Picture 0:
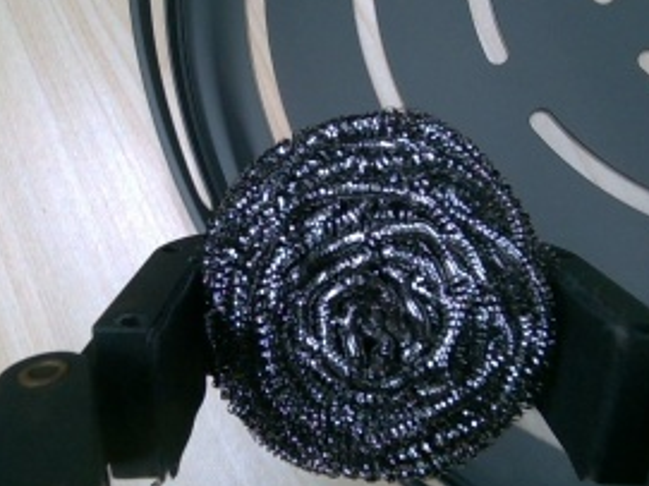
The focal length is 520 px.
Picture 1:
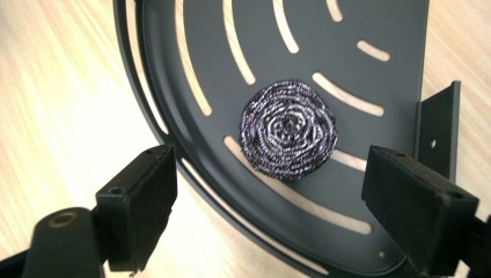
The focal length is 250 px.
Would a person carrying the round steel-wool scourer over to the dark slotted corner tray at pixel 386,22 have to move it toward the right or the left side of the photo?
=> Right
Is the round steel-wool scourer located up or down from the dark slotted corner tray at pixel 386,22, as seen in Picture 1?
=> Down
